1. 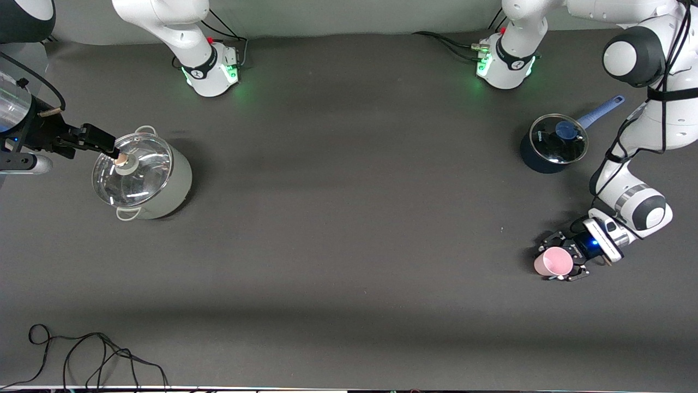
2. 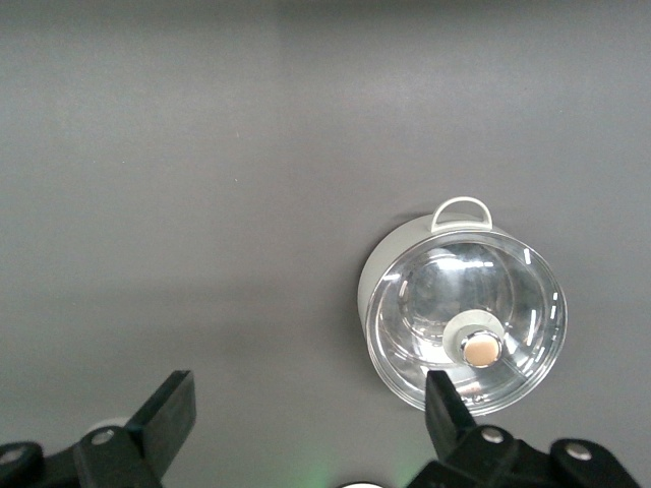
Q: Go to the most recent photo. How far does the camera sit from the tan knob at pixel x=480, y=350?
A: 16.4 inches.
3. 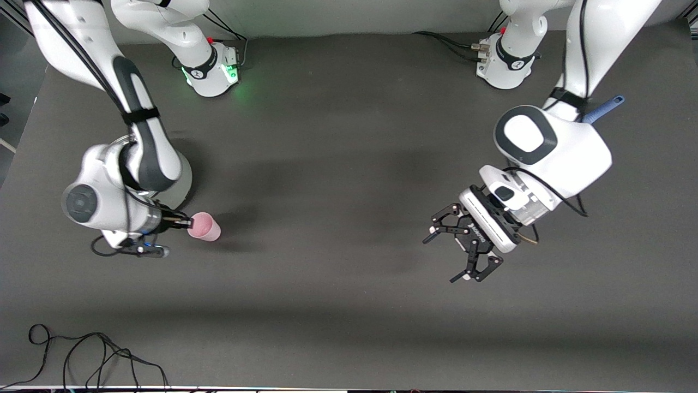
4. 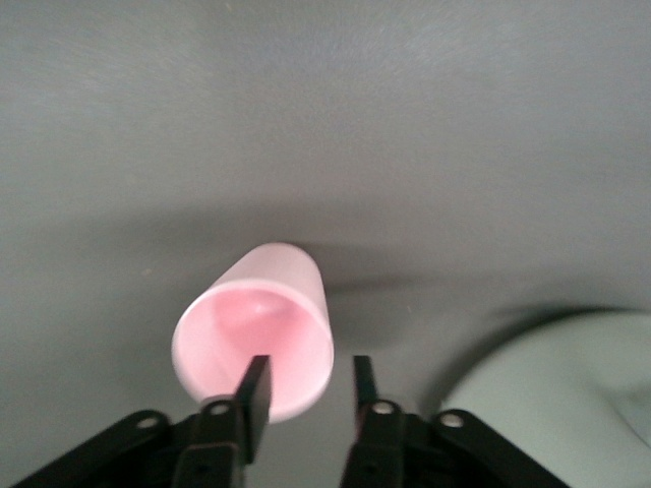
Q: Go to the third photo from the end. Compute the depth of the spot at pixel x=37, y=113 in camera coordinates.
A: 21.6 inches.
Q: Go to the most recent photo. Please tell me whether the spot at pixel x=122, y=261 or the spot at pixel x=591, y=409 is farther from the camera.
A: The spot at pixel x=122, y=261.
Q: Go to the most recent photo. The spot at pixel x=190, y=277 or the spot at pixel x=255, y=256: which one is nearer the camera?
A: The spot at pixel x=255, y=256.
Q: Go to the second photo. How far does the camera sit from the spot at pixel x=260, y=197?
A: 22.5 inches.
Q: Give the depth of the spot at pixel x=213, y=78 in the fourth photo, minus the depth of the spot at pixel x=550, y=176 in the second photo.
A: -13.3 inches.
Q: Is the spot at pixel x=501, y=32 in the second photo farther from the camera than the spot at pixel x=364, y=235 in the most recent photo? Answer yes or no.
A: Yes.
